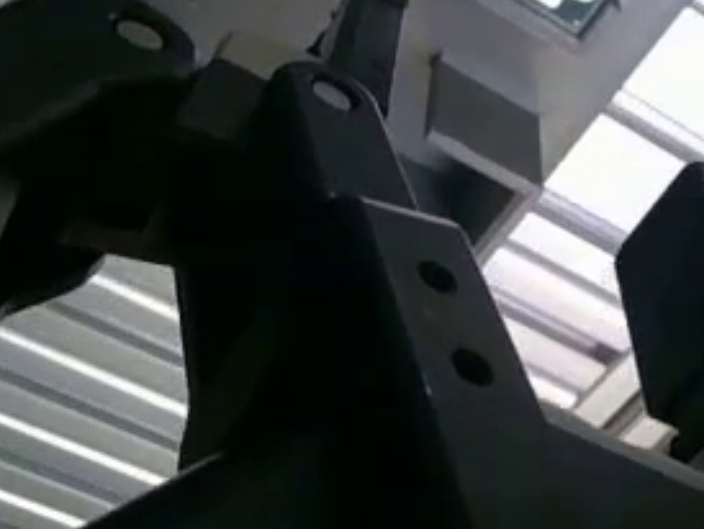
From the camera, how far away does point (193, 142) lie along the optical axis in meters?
0.103

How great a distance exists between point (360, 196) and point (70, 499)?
0.345 m

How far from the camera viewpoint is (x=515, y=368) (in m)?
0.081

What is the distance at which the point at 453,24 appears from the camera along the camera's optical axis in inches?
10.33

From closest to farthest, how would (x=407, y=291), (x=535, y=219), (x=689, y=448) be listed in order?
1. (x=407, y=291)
2. (x=689, y=448)
3. (x=535, y=219)

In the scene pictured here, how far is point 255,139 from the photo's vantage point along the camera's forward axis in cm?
10.3

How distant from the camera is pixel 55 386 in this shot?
14.61 inches

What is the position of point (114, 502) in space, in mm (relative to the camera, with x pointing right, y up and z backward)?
(-87, -88, -407)

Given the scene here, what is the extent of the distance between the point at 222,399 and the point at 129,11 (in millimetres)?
42

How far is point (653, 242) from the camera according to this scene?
146 millimetres

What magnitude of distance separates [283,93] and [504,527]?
5.3 centimetres

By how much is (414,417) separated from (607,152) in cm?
23.1

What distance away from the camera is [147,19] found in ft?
0.358

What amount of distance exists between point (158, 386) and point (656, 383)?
26.1cm

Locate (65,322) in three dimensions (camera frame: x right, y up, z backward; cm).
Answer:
(-9.2, -1.8, -35.2)

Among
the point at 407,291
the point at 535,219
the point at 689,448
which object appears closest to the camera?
the point at 407,291

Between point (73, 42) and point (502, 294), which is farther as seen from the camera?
point (502, 294)

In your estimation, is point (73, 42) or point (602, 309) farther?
point (602, 309)

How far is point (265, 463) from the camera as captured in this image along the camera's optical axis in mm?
77

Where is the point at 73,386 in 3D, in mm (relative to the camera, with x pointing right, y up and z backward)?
(-94, -41, -371)

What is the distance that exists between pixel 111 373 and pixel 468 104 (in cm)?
17.2

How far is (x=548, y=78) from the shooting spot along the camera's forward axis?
0.268 metres
